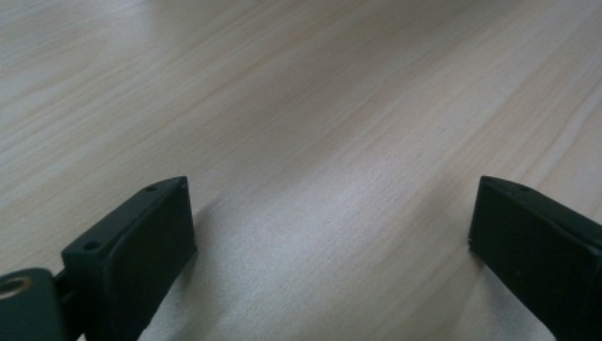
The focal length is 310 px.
nearer the camera, the spot at (376, 29) or the spot at (149, 147) = spot at (149, 147)
the spot at (376, 155) z distance from camera (metres) = 0.12
3D distance between the spot at (376, 155) and the spot at (51, 54) (metres) = 0.16
further back: the spot at (449, 247) or the spot at (315, 44) = spot at (315, 44)
depth of the spot at (51, 54) (metres) = 0.14
the spot at (118, 310) depth from viewpoint (metres) = 0.06
straight-line distance the spot at (315, 44) to the spot at (118, 310) (metres) = 0.13
range the spot at (376, 29) to the spot at (449, 247) (metres) = 0.11
